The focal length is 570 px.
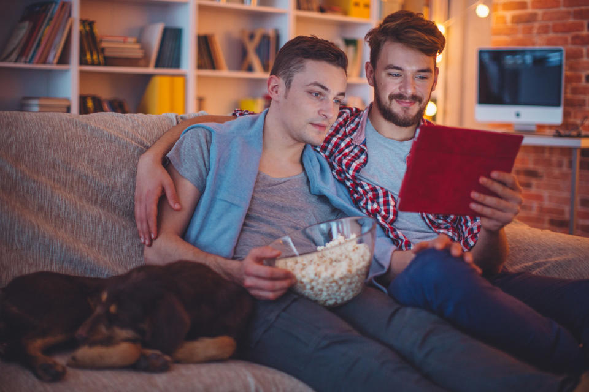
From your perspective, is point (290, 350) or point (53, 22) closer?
point (290, 350)

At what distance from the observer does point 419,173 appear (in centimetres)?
130

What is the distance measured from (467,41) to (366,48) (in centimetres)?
103

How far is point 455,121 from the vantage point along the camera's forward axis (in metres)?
4.79

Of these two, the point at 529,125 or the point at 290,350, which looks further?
the point at 529,125

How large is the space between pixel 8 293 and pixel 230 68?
3.09m

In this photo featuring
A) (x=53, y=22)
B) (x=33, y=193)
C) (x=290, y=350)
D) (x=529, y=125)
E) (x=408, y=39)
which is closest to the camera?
(x=290, y=350)

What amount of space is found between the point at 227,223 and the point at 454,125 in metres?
3.71

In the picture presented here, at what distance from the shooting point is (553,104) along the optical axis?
3801mm

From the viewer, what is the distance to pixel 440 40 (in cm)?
186

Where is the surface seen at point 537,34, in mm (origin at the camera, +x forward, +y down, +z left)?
(4250, -1199, -1800)

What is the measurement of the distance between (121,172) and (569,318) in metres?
1.21

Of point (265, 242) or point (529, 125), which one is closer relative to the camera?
point (265, 242)

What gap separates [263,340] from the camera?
1216 mm

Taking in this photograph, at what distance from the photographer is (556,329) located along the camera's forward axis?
122 centimetres

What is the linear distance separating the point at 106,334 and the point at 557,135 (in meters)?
3.27

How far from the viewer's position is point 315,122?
1.63 meters

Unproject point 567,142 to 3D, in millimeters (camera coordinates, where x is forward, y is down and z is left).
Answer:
(3334, -312, -1587)

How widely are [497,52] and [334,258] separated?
3163 millimetres

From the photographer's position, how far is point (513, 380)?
991 mm

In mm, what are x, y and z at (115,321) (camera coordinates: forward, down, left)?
(1034, 228, 324)

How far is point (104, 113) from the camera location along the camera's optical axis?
5.70 feet

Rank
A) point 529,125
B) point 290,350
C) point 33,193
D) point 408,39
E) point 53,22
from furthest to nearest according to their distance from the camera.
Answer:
point 529,125, point 53,22, point 408,39, point 33,193, point 290,350
